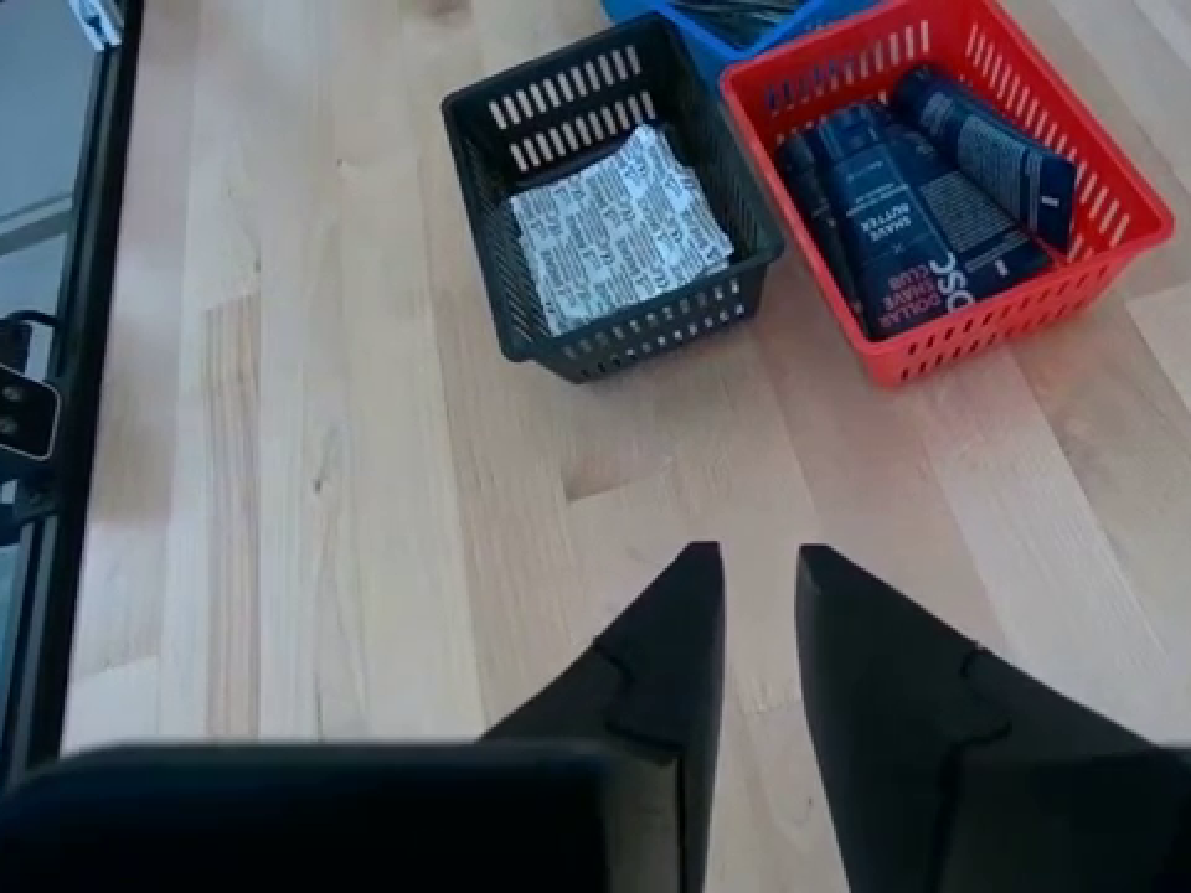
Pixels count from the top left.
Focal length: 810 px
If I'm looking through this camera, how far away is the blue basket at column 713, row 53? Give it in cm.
It's 34.5 centimeters away.
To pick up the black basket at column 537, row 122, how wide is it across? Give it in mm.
Something like 113 millimeters.
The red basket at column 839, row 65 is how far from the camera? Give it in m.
Maybe 0.341 meters.
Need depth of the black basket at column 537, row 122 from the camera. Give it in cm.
Its depth is about 38.3 centimeters.
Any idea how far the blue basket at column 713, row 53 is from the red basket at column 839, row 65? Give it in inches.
Somewhere around 2.1 inches.
